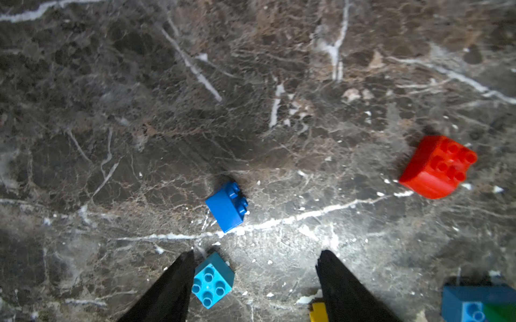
Which direction, left or right, would you tug the small red four-stud plastic brick @ (434, 173) to get it farther from the middle of the image? Answer in JSON.
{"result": "right"}

To swap the small red four-stud plastic brick @ (434, 173) and the dark blue lego brick @ (226, 204), which way should someone at the camera slide the small red four-stud plastic brick @ (434, 173), right or left? Answer in JSON.
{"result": "left"}

